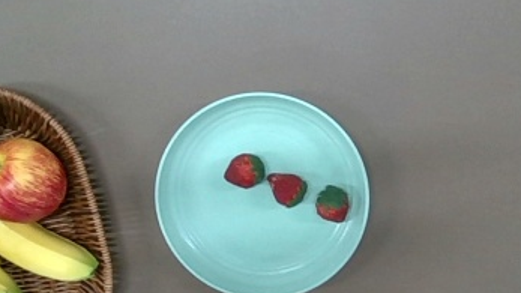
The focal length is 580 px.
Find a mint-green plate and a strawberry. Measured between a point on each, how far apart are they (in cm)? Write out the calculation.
Mint-green plate: pixel (254, 248), depth ≈ 56.6 cm
Strawberry: pixel (243, 170), depth ≈ 52.2 cm
Offset in the image plane ≈ 7.7 cm
Depth offset = 56.6 - 52.2 = 4.4 cm
Total distance = √(offset in the image plane² + depth offset²) = √(7.7² + 4.4²) = 8.9 cm
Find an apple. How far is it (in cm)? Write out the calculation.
Location: (17, 185)
Edges: (18, 138), (18, 221)
Apparent size = 221 - 138 = 83 px
Actual size ≈ 7.1 cm
Depth = focal length · actual size / apparent size = 580 · 7.1 / 83 = 49.6 cm
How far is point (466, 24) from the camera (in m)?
0.52
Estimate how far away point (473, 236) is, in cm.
56.1
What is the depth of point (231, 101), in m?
0.52
